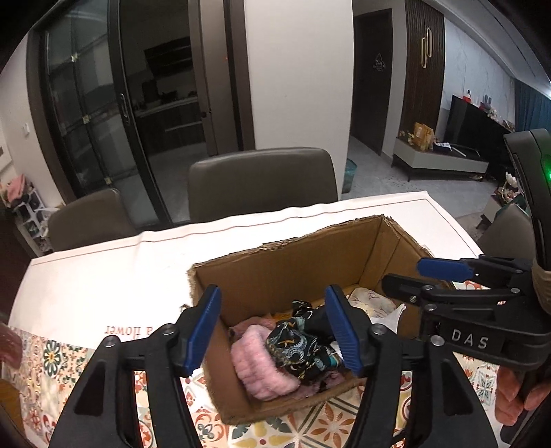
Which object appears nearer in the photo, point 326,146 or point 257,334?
point 257,334

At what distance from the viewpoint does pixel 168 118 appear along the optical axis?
97.00 inches

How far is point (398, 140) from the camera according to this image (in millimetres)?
1930

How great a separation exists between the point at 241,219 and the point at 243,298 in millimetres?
250

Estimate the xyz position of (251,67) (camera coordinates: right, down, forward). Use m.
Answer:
(-0.112, -0.851, 0.826)

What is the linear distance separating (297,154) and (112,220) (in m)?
0.514

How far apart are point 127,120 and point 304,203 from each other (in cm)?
120.8

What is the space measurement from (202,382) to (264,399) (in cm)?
10.2

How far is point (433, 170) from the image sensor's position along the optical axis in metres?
1.901

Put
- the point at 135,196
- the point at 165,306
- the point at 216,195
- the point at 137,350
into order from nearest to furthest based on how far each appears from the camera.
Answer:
the point at 137,350 → the point at 165,306 → the point at 216,195 → the point at 135,196

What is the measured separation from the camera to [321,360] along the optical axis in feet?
0.610

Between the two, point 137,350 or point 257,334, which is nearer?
point 137,350

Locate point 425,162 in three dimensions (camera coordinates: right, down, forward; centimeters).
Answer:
(165.4, -78.6, 177.1)

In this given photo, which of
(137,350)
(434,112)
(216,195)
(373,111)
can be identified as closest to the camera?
(137,350)

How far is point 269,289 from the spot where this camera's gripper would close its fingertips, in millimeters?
125

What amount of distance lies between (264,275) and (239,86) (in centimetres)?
106.2

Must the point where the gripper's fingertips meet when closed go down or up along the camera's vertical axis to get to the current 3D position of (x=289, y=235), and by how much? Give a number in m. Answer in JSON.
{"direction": "up", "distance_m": 0.032}

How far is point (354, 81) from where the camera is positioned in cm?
248.3

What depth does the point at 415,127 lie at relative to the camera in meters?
1.730

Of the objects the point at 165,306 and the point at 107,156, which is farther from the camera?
the point at 107,156

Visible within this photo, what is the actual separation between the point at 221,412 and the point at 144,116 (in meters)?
3.433

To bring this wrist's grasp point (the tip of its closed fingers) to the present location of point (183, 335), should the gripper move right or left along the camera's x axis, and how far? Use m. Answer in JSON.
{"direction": "left", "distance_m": 0.036}

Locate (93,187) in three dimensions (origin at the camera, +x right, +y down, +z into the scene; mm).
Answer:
(-1385, -360, 1165)

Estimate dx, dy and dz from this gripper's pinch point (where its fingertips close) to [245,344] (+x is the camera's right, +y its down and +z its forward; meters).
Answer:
(-0.030, 0.085, 0.077)

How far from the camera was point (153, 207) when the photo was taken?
139.9 centimetres

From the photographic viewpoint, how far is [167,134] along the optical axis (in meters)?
2.617

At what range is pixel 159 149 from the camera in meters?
2.737
